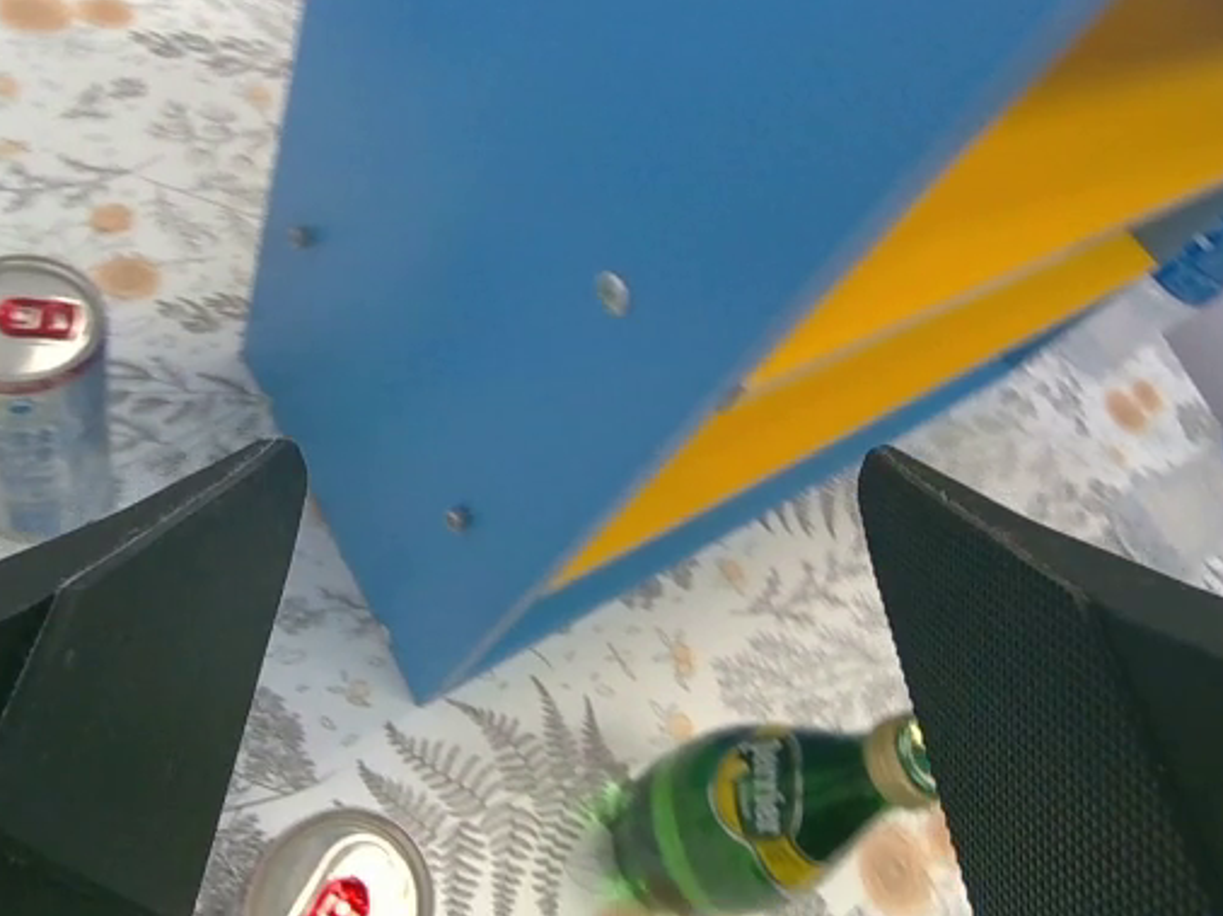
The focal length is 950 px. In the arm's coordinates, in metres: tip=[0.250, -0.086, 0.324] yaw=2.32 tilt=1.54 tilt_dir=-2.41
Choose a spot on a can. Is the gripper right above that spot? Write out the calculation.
Can: at (18, 325)
Going straight down, the gripper lands at: (282, 826)
Gap right in the picture ≈ -0.127 m
Gap up in the picture ≈ 0.117 m
Picture right, in the arm's axes = (cos(yaw), sin(yaw)) = (cos(2.32), sin(2.32)) = (-0.681, 0.732)
Picture up, in the arm's axes = (-sin(yaw), cos(yaw)) = (-0.732, -0.681)
Move = gap right × picture right + gap up × picture up = -0.127 × (-0.681, 0.732) + 0.117 × (-0.732, -0.681) = (0.001, -0.173) m
Goal = tip + move = (0.250, -0.086) + (0.001, -0.173) = (0.251, -0.259) m
Distance to move = √(0.001² + (-0.173)²) = 0.173 m
Lined up (within 0.02 m)? 0.173 ≥ 0.02, so no
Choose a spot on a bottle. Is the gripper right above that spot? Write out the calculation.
Bottle: at (738, 820)
Going straight down, the gripper lands at: (282, 826)
Gap right in the picture ≈ 0.145 m
Gap up in the picture ≈ -0.006 m
Picture right, in the arm's axes = (cos(yaw), sin(yaw)) = (cos(2.32), sin(2.32)) = (-0.681, 0.732)
Picture up, in the arm's axes = (-sin(yaw), cos(yaw)) = (-0.732, -0.681)
Move = gap right × picture right + gap up × picture up = 0.145 × (-0.681, 0.732) + (-0.006) × (-0.732, -0.681) = (-0.094, 0.110) m
Goal = tip + move = (0.250, -0.086) + (-0.094, 0.110) = (0.156, 0.024) m
Distance to move = √((-0.094)² + 0.110²) = 0.145 m
Lined up (within 0.02 m)? 0.145 ≥ 0.02, so no
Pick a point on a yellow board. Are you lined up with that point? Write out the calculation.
Yellow board: at (786, 424)
Going straight down, the gripper lands at: (282, 826)
Gap right in the picture ≈ 0.160 m
Gap up in the picture ≈ 0.141 m
Picture right, in the arm's axes = (cos(yaw), sin(yaw)) = (cos(2.32), sin(2.32)) = (-0.681, 0.732)
Picture up, in the arm's axes = (-sin(yaw), cos(yaw)) = (-0.732, -0.681)
Move = gap right × picture right + gap up × picture up = 0.160 × (-0.681, 0.732) + 0.141 × (-0.732, -0.681) = (-0.212, 0.021) m
Goal = tip + move = (0.250, -0.086) + (-0.212, 0.021) = (0.038, -0.065) m
Distance to move = √((-0.212)² + 0.021²) = 0.213 m
Lined up (within 0.02 m)? 0.213 ≥ 0.02, so no
